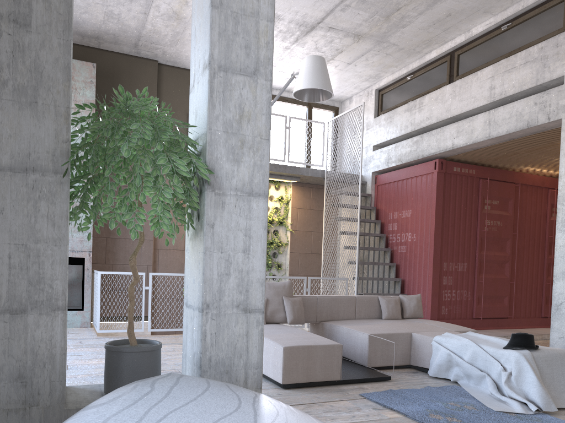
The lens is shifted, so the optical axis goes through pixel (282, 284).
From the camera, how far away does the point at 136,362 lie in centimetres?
283

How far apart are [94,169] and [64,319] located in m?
0.81

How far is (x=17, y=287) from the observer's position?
2.50m

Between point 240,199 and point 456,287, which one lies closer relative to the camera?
point 240,199

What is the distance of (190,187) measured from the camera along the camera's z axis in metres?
2.83

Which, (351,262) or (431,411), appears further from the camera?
(351,262)

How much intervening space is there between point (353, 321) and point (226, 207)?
3.97 meters

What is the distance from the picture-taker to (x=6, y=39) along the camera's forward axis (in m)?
2.43

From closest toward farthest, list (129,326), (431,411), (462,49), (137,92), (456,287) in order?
(137,92), (129,326), (431,411), (462,49), (456,287)

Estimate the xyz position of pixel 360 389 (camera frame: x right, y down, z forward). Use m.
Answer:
(0.76, 1.03, 4.74)

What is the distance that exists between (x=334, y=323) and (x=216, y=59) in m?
4.15

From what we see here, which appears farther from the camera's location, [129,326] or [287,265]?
[287,265]

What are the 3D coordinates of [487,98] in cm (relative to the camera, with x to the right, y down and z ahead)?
(317, -287, 749)

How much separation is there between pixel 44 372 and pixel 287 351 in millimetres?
2408

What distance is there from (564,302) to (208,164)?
17.8ft

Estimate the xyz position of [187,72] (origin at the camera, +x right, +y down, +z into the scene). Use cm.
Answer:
(-193, -430, 981)

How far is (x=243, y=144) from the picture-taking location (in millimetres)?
2957

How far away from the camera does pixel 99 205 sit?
286 centimetres

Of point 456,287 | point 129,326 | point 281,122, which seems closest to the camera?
point 129,326

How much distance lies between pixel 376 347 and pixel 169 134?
372cm

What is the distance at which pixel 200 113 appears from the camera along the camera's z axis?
9.94 ft

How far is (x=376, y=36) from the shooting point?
321 inches

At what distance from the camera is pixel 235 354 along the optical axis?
3.00 metres
